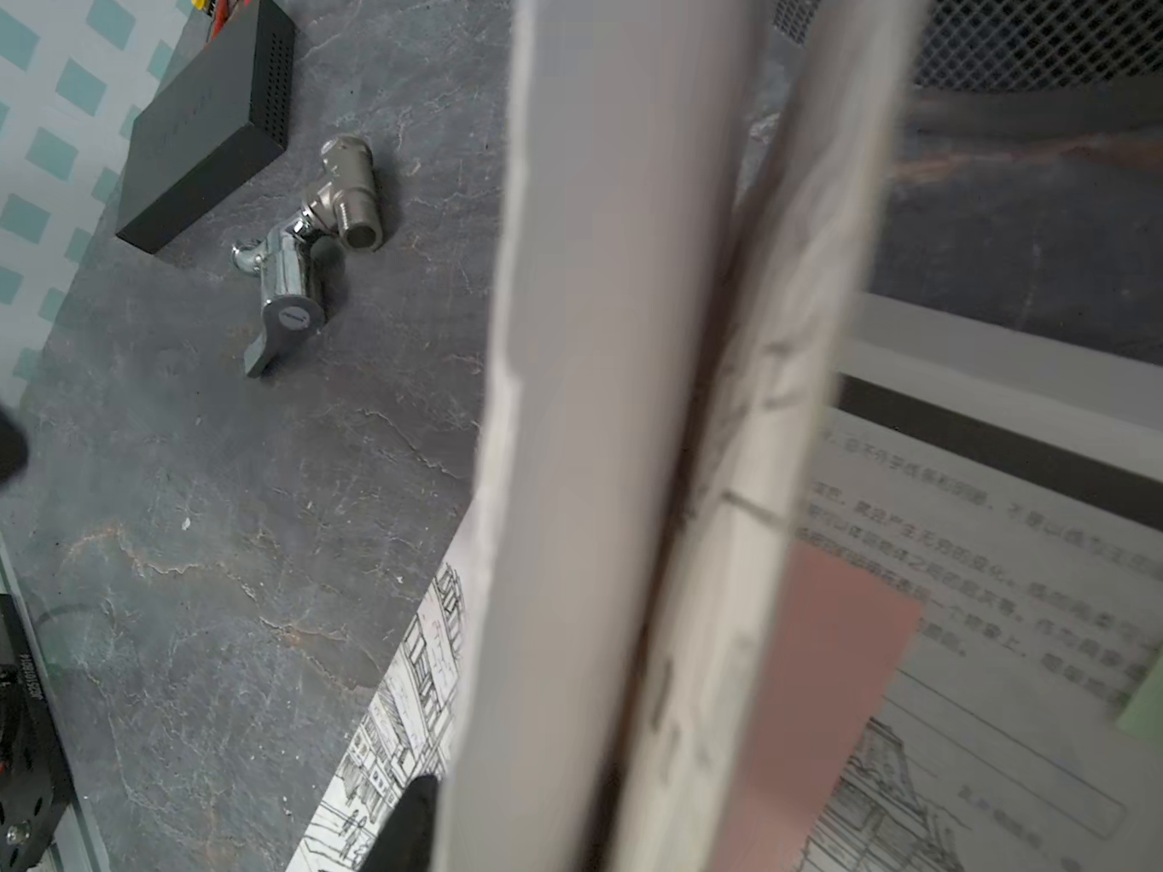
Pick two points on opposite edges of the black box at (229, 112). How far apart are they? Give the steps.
Real span ~ 17.3 cm
Opposite edges: (117, 231), (293, 45)
Span in the image = sqrt((293 - 117)**2 + (231 - 45)**2) = 256 px
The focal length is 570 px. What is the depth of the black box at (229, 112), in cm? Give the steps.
Distance from the camera = focal length * real span / span in the image = 570 * 17.3 / 256 = 38.5 cm
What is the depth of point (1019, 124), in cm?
15.0
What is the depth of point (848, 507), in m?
0.154
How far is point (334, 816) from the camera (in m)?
0.220
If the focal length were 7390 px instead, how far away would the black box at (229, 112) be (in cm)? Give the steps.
Distance from the camera = focal length * real span / span in the image = 7390 * 17.3 / 256 = 499.4 cm
